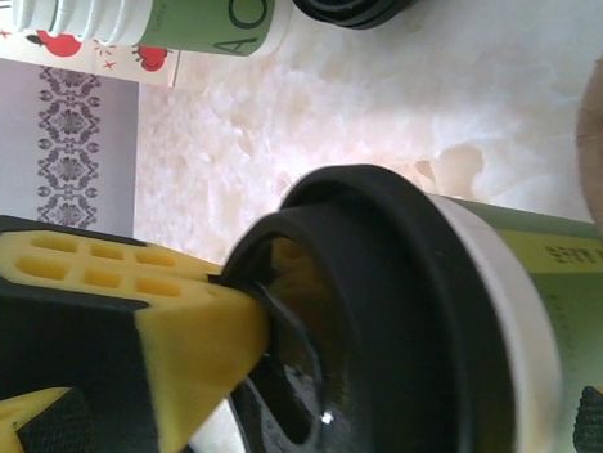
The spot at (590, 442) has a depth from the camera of 3.4 inches.
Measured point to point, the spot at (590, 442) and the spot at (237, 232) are 13.5 inches apart.
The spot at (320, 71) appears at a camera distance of 12.4 inches.
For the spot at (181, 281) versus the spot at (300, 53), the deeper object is the spot at (300, 53).
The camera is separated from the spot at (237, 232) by 16.3 inches.
